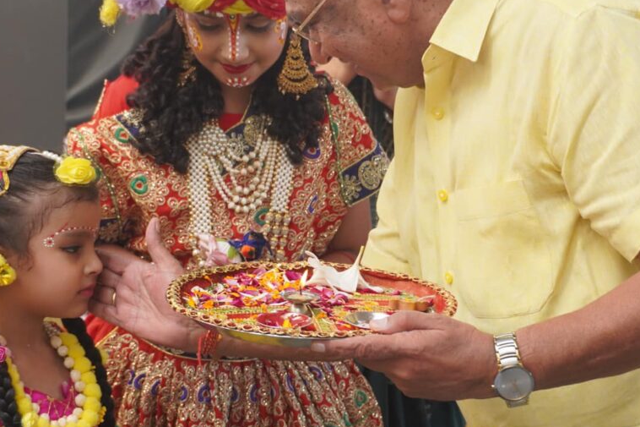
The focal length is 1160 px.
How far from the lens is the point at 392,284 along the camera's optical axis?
215 centimetres

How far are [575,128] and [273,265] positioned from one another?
74 centimetres

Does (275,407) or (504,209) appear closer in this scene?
(504,209)

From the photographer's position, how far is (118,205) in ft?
8.68

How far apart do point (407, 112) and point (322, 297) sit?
0.43 metres

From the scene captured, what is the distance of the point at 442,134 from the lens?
202cm

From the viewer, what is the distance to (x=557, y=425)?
6.32ft

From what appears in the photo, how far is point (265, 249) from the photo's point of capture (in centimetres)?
267

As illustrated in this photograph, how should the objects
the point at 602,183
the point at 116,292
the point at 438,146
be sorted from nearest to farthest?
the point at 602,183 < the point at 438,146 < the point at 116,292

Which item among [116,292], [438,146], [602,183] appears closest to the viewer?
[602,183]

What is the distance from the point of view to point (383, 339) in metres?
1.73

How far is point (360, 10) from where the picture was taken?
1989 mm

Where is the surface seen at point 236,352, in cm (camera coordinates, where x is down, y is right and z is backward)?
(29, -17, -244)

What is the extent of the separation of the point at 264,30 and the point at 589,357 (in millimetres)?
1256

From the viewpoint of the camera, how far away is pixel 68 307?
2.35m

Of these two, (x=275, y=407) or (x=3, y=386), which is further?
(x=275, y=407)

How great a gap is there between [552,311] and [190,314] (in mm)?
581

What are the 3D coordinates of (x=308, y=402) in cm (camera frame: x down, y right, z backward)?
(42, -3, -262)

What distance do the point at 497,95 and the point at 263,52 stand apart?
89 centimetres

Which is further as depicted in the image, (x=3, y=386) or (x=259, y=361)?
(x=259, y=361)

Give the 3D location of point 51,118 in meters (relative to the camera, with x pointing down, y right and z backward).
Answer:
(-0.34, -0.97, -4.17)

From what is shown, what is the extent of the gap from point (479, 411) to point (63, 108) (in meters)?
2.53

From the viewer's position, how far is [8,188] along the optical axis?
2315 millimetres
